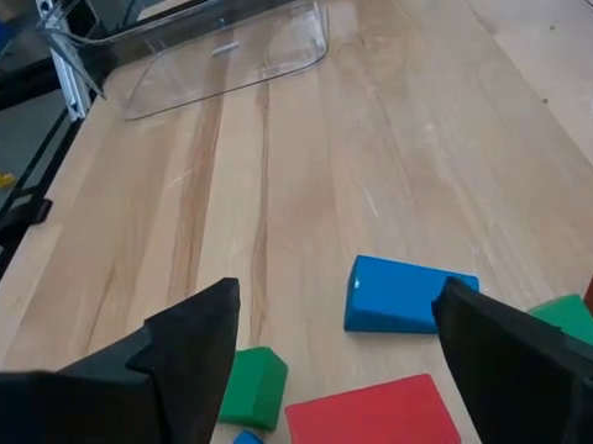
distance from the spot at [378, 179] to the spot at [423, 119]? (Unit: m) About 0.061 meters
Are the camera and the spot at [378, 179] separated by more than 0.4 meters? Nope
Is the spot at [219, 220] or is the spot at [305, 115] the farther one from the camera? The spot at [305, 115]
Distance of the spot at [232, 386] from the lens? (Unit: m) About 0.181 meters
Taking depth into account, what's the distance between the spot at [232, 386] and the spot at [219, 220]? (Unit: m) About 0.130 meters
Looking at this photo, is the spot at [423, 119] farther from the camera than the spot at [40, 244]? Nope
